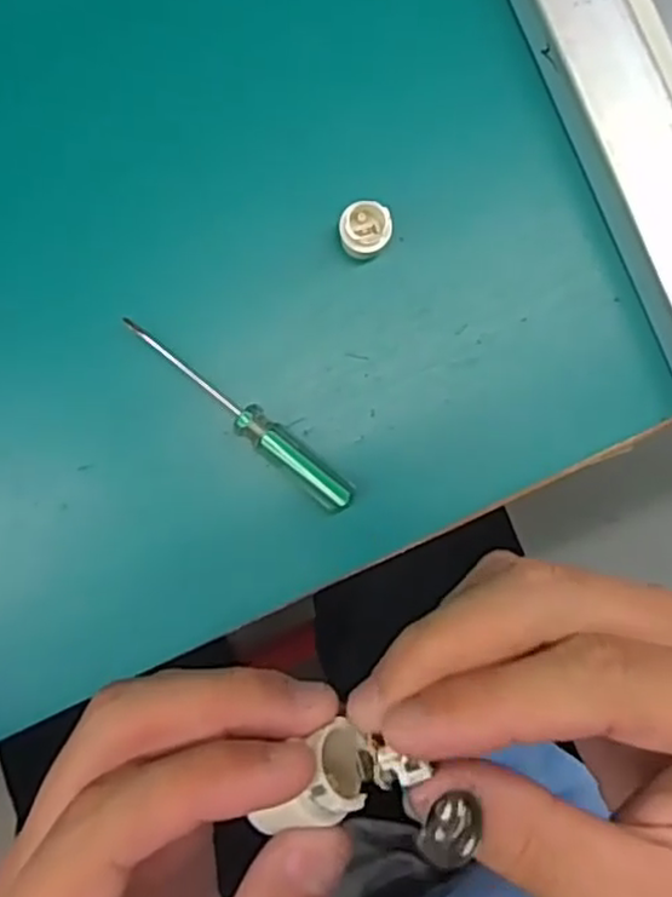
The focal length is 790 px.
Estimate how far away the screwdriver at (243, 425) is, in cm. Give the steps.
Opposite edges: (125, 318), (349, 507)
True span parallel to the image plane ≈ 12.1 cm
Span in the image = √((349 − 125)² + (507 − 318)²) = 293 px
Distance from the camera = focal length × true span / span in the image = 790 × 12.1 / 293 = 32.6 cm
